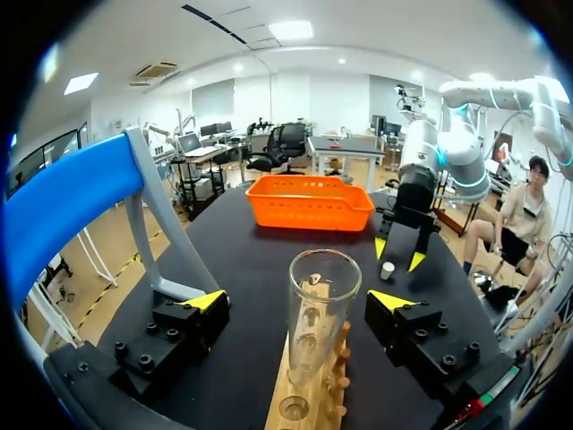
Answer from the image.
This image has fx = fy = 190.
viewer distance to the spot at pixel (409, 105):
157 centimetres
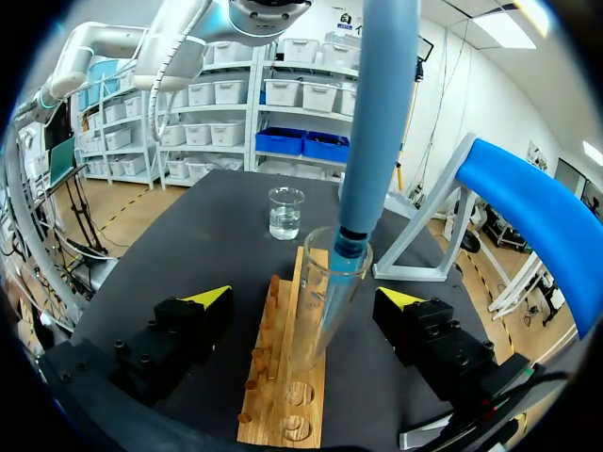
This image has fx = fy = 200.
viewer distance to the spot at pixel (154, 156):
201 centimetres
